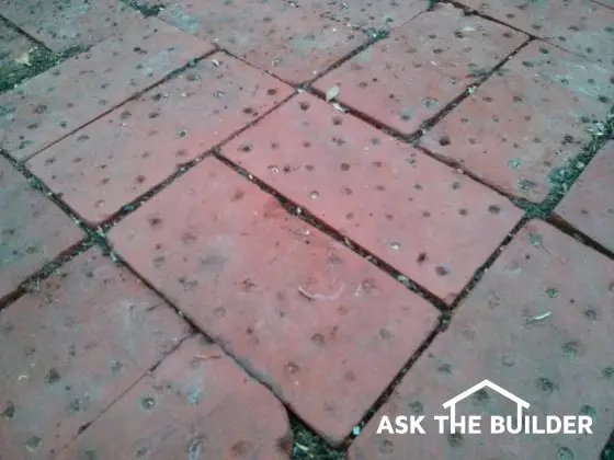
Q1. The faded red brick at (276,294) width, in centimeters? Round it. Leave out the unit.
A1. 8

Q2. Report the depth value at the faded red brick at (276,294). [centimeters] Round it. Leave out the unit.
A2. 47

